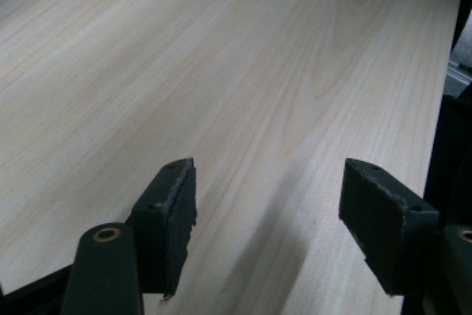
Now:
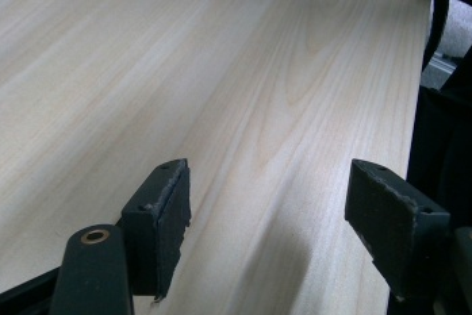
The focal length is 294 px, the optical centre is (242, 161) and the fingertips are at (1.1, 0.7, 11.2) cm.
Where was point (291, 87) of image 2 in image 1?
[317, 81]
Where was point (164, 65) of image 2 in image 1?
[195, 51]
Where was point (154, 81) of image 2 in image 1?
[185, 67]
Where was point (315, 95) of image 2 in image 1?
[341, 90]
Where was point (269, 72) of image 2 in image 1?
[297, 65]
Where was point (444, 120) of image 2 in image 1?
[463, 126]
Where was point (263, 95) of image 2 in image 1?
[290, 86]
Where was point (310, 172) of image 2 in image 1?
[333, 164]
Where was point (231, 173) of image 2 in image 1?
[256, 161]
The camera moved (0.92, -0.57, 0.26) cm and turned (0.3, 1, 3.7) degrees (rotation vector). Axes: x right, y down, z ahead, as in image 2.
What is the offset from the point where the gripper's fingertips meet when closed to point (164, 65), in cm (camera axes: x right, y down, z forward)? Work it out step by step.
Match in image 1: (195, 51)
Lens distortion: small
Corrected for the turn = (195, 51) rotated by (-0.3, -1, -3.7) degrees = (183, 56)
Parallax in x = 183 - 164 = 19 px
Pixels from centre = 183 - 242 = -59 px
Depth = (focal length * move right - pixels from centre * move ahead) / parallax = (294 * 0.92 - (-59) * 0.26) / 19 = (270.48 - (-15.34)) / 19 = 285.82 / 19 = 15.0 cm
Right of the camera = (x - centre x) * depth / focal length = (164 - 242) * 15.0 / 294 = -4.0 cm
Down from the camera = (y - centre y) * depth / focal length = (65 - 161) * 15.0 / 294 = -4.9 cm
Offset = (right, down, depth) - fingertips = (-4.0, -4.9, 15.0) - (1.1, 0.7, 11.2) = (-5.1, -5.6, 3.8) cm
Between the fingers? no
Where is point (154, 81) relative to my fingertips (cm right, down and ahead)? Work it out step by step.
Match in image 1: (185, 67)
Lens distortion: small
Corrected for the turn = (185, 67) rotated by (-0.3, -1, -3.7) degrees = (174, 72)
Parallax in x = 174 - 154 = 20 px
Pixels from centre = 174 - 242 = -68 px
Depth = (focal length * move right - pixels from centre * move ahead) / parallax = (294 * 0.92 - (-68) * 0.26) / 20 = (270.48 - (-17.68)) / 20 = 288.16 / 20 = 14.4 cm
Right of the camera = (x - centre x) * depth / focal length = (154 - 242) * 14.4 / 294 = -4.3 cm
Down from the camera = (y - centre y) * depth / focal length = (81 - 161) * 14.4 / 294 = -3.9 cm
Offset = (right, down, depth) - fingertips = (-4.3, -3.9, 14.4) - (1.1, 0.7, 11.2) = (-5.4, -4.6, 3.2) cm
Between the fingers? no
